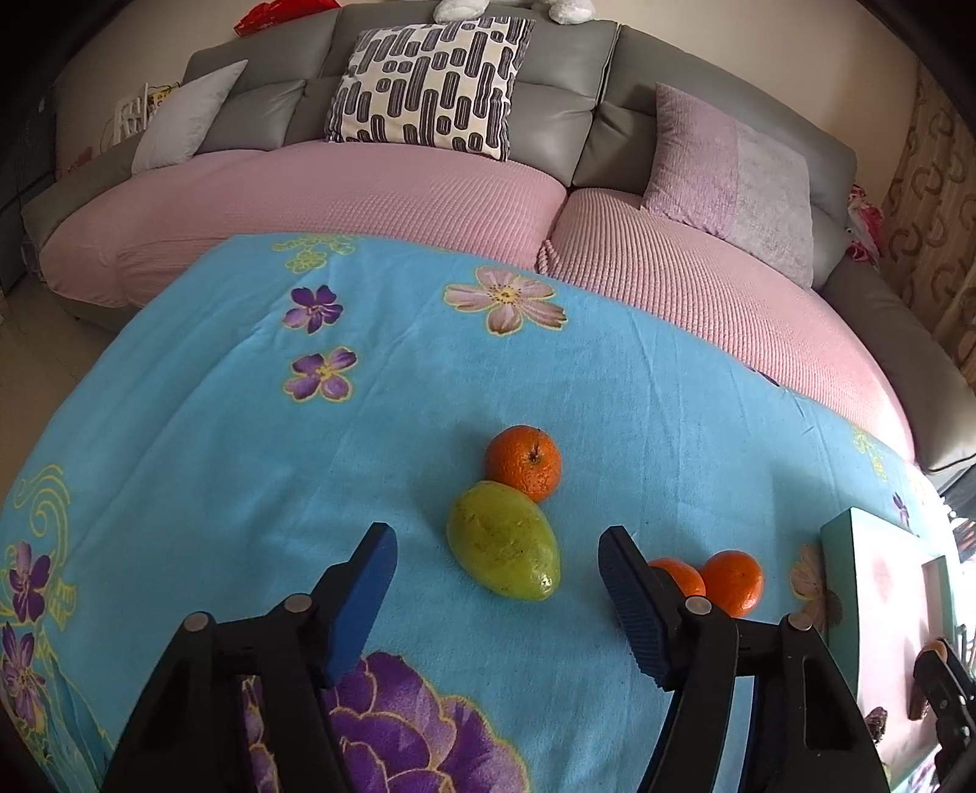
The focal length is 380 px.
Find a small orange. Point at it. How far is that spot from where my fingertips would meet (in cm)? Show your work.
Where the fingertips would meet: pixel (494, 527), depth ≈ 13.1 cm
Small orange: pixel (524, 461), depth ≈ 16.1 cm
Ahead = object depth − fingertip depth = 16.1 − 13.1 = 3.0 cm
Right of the fingertips ≈ 1.3 cm
Down from the fingertips ≈ -2.1 cm
Distance = √(ahead² + right² + down²) = √(3.0² + 1.3² + (-2.1)²) = 3.9 cm
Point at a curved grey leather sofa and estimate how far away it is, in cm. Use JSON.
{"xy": [549, 122], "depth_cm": 60.9}
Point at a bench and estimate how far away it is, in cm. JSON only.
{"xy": [243, 440], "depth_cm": 15.7}
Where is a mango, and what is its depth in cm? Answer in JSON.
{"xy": [502, 549], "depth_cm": 13.1}
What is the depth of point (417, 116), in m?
0.502
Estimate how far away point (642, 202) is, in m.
0.544
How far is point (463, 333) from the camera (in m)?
0.233
